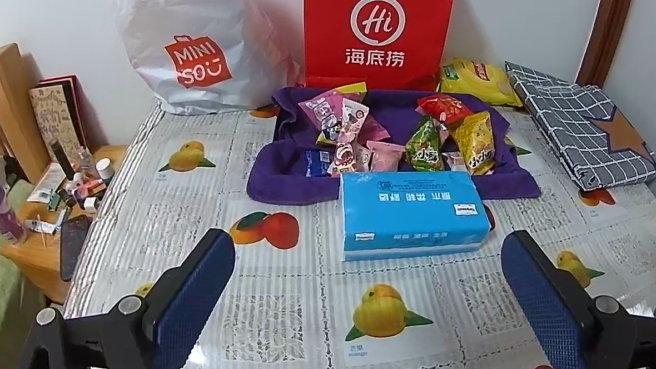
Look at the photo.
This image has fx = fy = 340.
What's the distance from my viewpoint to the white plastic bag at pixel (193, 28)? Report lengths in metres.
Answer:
0.411 m
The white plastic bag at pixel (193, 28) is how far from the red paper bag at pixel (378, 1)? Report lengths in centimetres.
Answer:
27.2 cm
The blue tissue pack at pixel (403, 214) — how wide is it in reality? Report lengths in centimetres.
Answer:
9.2 cm
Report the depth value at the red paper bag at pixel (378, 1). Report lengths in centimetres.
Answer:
48.3 cm
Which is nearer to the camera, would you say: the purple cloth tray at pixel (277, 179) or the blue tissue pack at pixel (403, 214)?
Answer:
the blue tissue pack
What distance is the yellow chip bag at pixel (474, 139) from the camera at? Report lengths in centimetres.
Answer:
43.6 cm
